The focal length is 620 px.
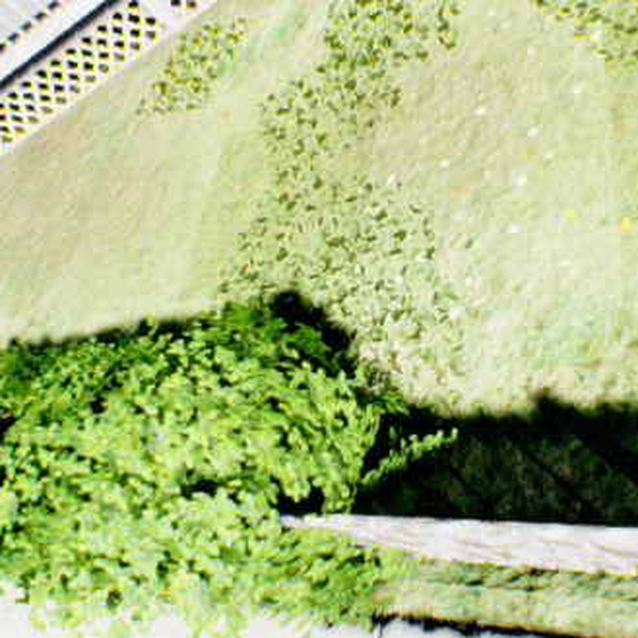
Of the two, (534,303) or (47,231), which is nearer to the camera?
(534,303)

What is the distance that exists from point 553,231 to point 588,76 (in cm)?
136

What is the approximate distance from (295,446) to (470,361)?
157 cm

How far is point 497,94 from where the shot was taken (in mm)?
4799

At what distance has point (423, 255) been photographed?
452 cm

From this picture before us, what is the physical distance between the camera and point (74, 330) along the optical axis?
6871 millimetres

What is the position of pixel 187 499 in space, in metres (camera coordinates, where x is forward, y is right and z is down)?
(2.64, -0.51, 0.71)

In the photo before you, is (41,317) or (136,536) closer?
(136,536)

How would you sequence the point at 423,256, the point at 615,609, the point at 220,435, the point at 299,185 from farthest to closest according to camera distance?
the point at 299,185 → the point at 423,256 → the point at 615,609 → the point at 220,435

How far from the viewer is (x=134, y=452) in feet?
9.62

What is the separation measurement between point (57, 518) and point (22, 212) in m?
7.04

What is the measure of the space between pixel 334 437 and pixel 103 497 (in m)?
0.98

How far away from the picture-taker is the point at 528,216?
13.7 feet

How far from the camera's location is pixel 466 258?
14.2ft

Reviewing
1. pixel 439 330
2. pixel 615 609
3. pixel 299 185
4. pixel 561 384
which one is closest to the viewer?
pixel 615 609

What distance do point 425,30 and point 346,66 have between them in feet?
2.95

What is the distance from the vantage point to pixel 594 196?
3.92 m

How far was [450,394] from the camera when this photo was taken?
3.99 meters

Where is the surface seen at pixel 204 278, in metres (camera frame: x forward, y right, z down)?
(5.98, -1.04, -0.41)

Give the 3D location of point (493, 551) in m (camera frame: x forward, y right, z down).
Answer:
(2.76, 0.78, 1.01)

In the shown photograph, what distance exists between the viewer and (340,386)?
2818 mm

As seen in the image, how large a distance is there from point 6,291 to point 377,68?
538 cm

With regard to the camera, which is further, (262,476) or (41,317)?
(41,317)
